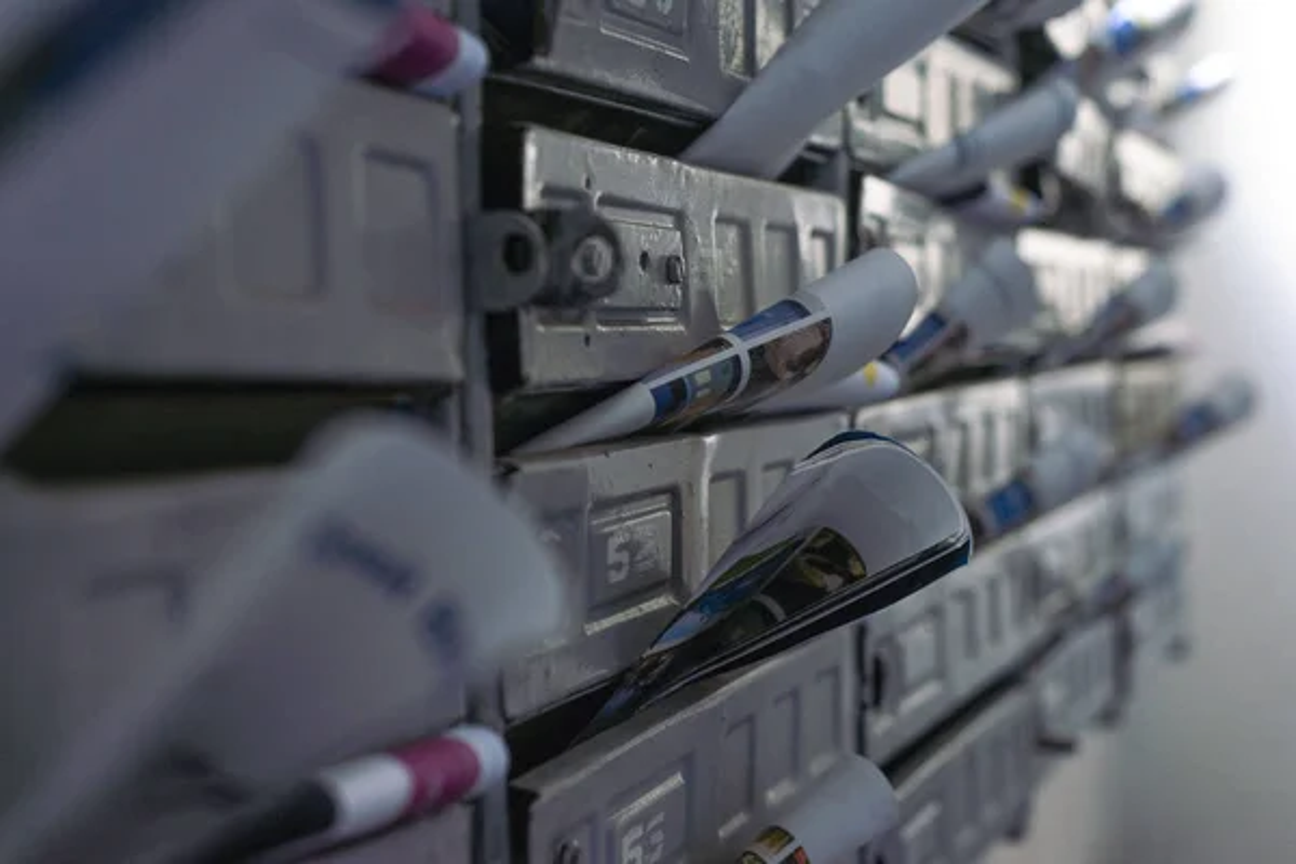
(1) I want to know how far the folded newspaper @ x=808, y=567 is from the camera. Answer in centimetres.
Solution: 89.3 cm
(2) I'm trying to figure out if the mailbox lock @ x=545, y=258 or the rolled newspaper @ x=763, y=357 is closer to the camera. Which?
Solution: the mailbox lock
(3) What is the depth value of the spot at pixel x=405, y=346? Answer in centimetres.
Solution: 73.7 cm
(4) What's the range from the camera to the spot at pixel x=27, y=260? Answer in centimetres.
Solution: 56.7 cm
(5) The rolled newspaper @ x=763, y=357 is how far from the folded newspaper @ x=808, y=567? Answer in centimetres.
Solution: 10.2 cm
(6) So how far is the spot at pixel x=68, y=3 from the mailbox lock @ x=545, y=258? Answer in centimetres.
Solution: 25.7 cm
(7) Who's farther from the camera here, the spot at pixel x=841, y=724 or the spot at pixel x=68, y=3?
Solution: the spot at pixel x=841, y=724
